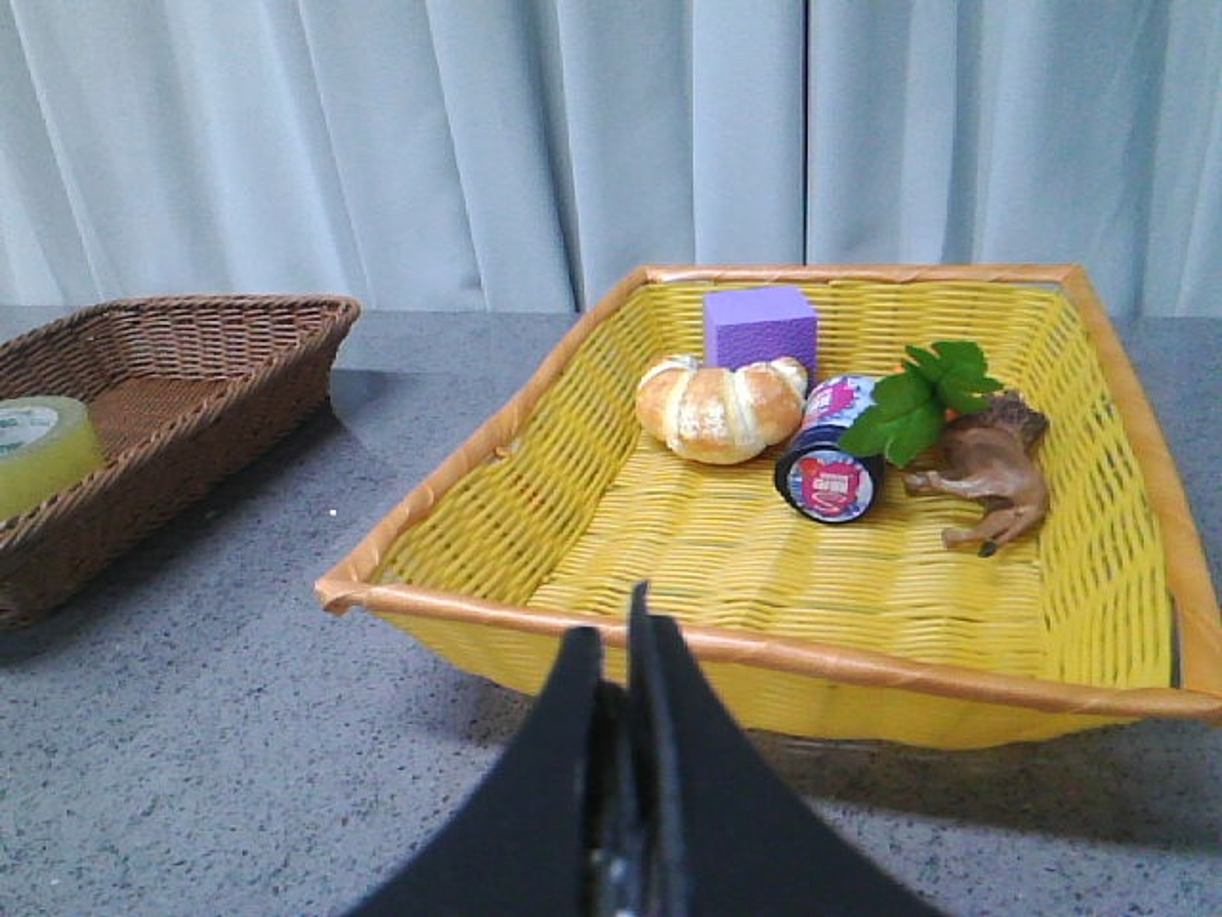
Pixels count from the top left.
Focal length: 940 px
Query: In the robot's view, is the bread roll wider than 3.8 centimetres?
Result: Yes
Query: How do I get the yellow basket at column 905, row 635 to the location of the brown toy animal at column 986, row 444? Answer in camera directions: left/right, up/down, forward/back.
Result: 6.2 centimetres to the right; 7.7 centimetres up; 7.2 centimetres forward
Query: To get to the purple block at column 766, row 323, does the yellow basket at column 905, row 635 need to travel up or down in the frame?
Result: Up
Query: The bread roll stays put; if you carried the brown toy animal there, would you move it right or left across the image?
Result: Left
